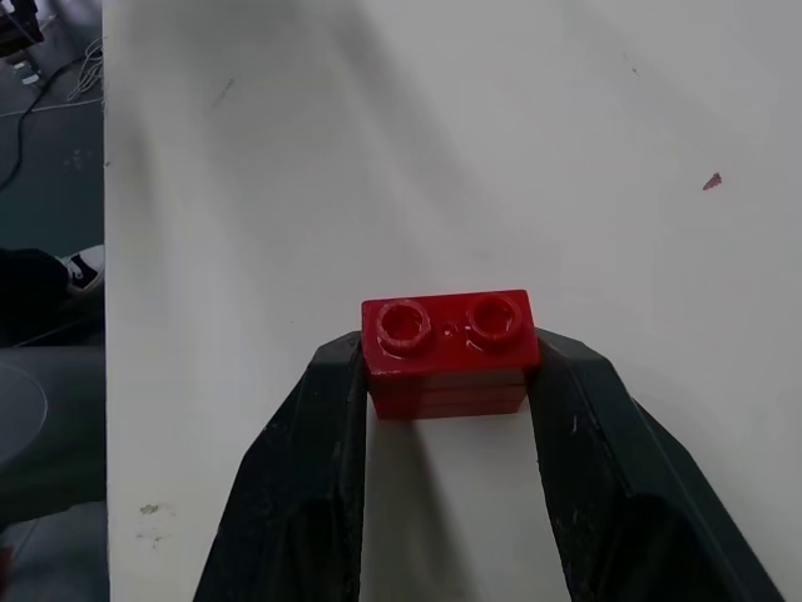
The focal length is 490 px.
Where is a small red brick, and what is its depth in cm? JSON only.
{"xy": [447, 350], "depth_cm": 8.7}
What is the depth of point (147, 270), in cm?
14.8
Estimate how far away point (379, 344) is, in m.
0.088
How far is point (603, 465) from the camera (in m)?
0.062
